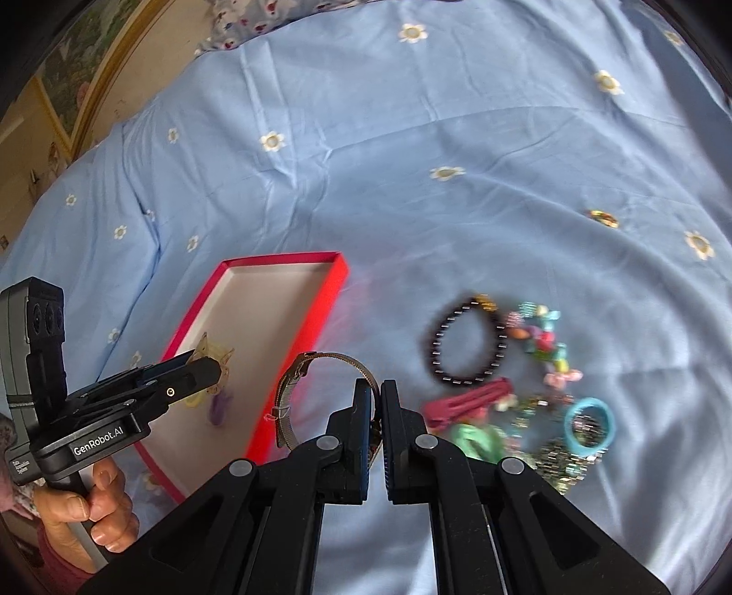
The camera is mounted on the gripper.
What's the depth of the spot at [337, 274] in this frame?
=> 0.27 m
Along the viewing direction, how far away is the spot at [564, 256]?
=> 0.19 m
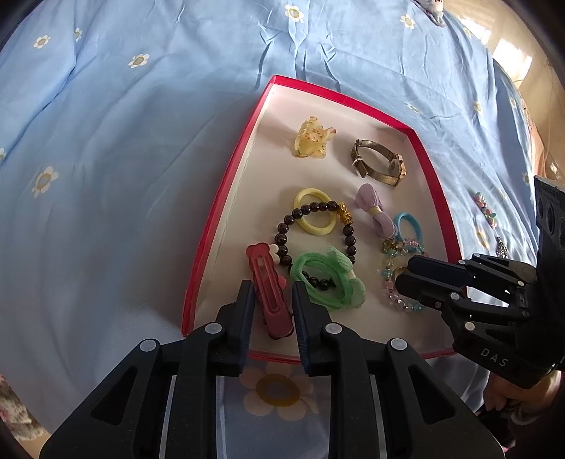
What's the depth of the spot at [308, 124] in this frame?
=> 0.18 m
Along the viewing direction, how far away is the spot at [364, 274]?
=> 0.15 m
